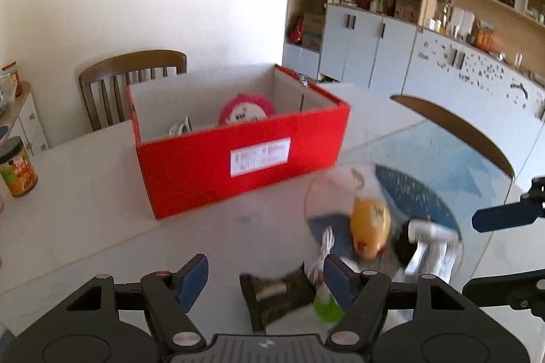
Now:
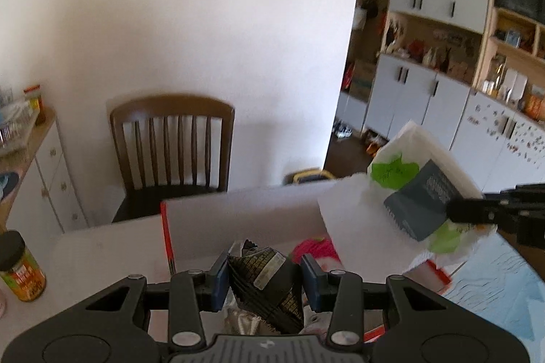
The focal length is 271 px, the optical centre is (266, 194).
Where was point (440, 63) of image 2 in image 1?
[387, 8]
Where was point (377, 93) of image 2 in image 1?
[328, 41]
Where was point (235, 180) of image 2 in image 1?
hidden
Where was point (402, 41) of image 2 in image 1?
out of view
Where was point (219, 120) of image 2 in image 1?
[173, 68]
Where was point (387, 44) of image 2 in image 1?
out of view
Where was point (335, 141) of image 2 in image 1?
hidden
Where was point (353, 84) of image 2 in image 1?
[305, 36]
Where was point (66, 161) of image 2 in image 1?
[43, 129]
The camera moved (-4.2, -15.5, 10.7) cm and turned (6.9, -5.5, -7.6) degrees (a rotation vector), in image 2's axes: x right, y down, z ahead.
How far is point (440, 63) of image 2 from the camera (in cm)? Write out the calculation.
In image 1: (387, 8)
Lens distortion: too large to triangulate
Depth by eye ≈ 187.2 cm
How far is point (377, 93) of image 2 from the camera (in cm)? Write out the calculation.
In image 1: (328, 41)
Lens distortion: too large to triangulate
Depth by eye ≈ 232.7 cm
